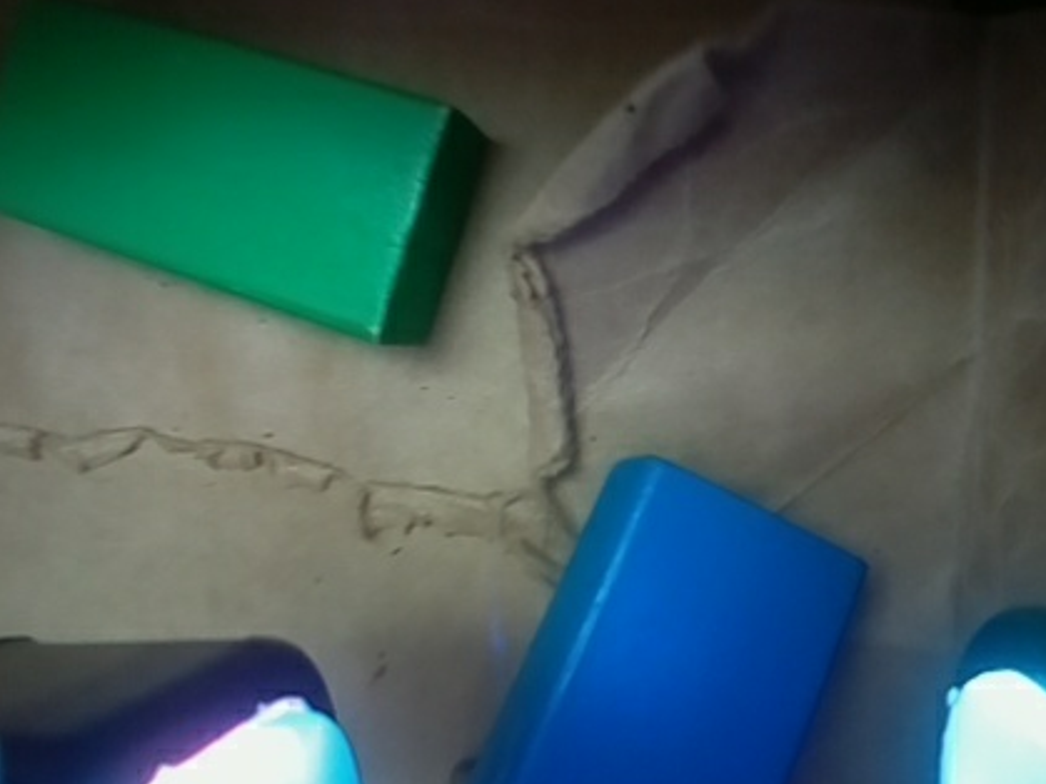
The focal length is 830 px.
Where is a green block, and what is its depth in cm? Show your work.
Position in the image: (293, 188)
Edges: (191, 278), (263, 52)
Size in the image = √((263 - 191)² + (278 - 52)²) = 237 px
Real size ≈ 2.9 cm
Depth = focal length · real size / size in the image = 830 · 2.9 / 237 = 10.2 cm
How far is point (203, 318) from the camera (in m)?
0.114
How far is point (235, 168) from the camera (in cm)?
9.7
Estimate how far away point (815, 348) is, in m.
0.103
